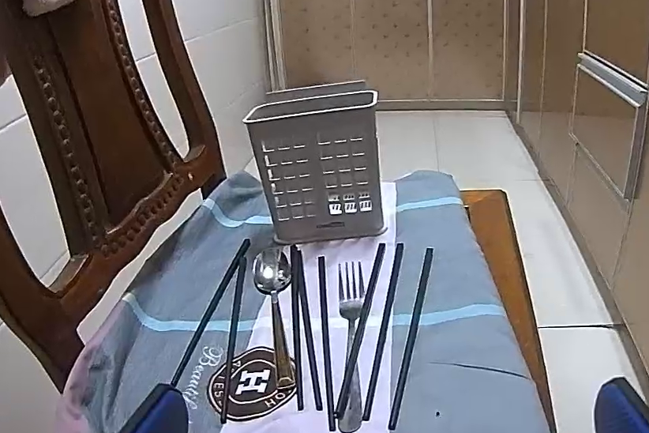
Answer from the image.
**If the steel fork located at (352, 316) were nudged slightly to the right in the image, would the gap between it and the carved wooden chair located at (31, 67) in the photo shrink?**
No.

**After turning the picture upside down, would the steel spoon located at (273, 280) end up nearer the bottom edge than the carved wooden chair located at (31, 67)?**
No.

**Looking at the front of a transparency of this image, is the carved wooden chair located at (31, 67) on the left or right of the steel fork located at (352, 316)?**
Left.

